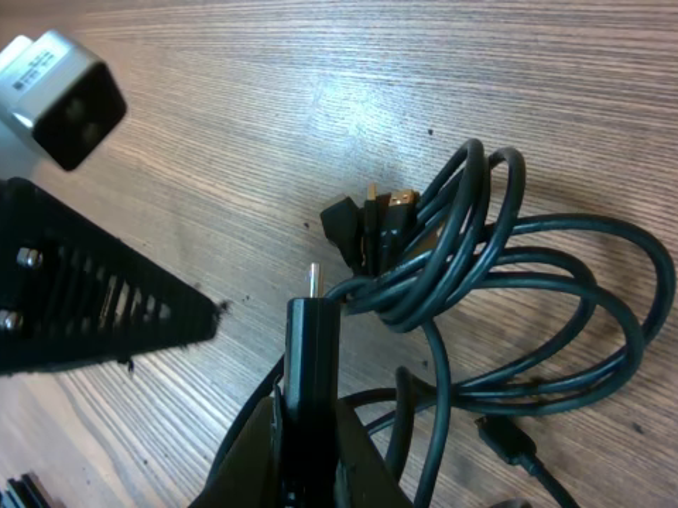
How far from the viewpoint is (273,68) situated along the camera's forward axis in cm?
29.8

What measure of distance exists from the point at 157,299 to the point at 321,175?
0.472 ft

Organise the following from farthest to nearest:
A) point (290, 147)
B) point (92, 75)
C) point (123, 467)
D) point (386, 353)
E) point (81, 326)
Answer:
point (123, 467) → point (290, 147) → point (386, 353) → point (92, 75) → point (81, 326)

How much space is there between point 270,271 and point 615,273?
186mm

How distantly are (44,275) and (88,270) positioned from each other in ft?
0.044

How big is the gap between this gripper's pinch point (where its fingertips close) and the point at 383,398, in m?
0.147

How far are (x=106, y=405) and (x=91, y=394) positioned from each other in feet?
0.083

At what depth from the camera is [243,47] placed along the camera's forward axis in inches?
12.31

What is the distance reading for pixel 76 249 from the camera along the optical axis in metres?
0.150

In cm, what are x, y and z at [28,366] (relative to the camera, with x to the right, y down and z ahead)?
(-10.0, 3.6, 14.1)

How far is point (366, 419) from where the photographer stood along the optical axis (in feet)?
0.840

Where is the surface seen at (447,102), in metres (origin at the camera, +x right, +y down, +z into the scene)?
(0.055, -0.078, 0.237)

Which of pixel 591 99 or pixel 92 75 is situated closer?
pixel 92 75

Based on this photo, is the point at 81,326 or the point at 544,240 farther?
the point at 544,240

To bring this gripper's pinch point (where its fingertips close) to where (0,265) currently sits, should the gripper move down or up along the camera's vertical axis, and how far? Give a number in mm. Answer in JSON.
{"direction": "up", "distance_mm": 31}

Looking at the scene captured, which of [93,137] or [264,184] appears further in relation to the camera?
[264,184]

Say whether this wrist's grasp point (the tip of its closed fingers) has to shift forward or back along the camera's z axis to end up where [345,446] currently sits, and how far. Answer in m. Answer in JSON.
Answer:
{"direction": "back", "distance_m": 0.023}

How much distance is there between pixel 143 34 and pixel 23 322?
1.040ft

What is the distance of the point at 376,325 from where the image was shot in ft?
0.836

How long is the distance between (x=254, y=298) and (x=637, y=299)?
0.207 m

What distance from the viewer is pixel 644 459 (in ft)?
0.629

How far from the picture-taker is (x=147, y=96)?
36.7 cm

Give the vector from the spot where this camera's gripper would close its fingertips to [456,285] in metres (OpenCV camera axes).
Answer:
(0.046, -0.024, 0.062)

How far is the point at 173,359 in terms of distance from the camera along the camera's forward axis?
0.342 m

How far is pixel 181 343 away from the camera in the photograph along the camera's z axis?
161mm

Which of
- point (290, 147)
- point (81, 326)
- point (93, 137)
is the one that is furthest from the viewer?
point (290, 147)

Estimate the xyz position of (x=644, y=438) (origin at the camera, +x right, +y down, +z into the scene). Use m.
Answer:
(0.123, 0.074, 0.192)
